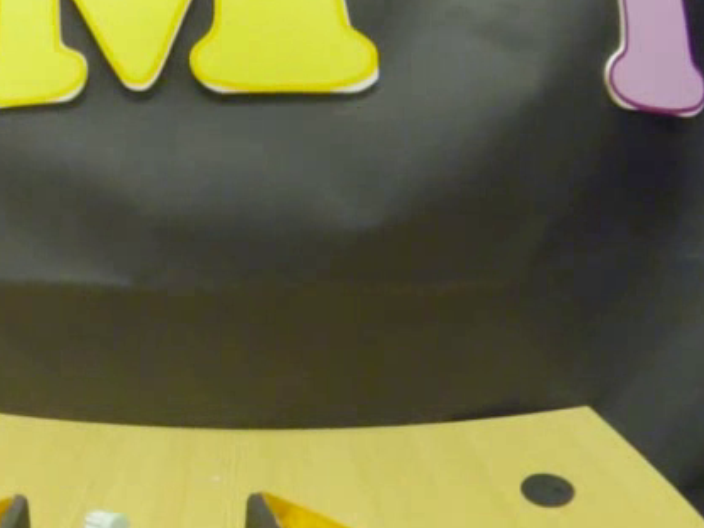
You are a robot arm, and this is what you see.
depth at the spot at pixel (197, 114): 395 mm
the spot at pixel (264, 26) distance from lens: 385 mm
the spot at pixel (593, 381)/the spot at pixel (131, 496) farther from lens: the spot at pixel (593, 381)
